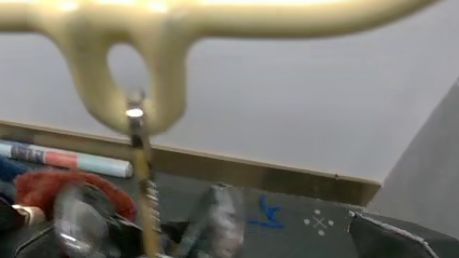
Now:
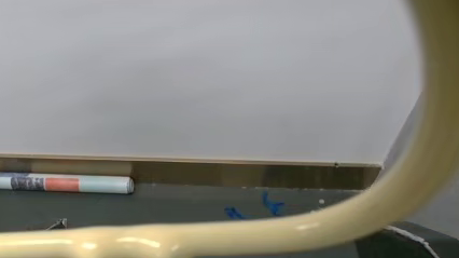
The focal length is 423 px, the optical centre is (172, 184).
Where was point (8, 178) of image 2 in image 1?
[8, 146]
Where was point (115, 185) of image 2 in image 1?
[114, 167]
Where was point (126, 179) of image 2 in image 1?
[126, 163]
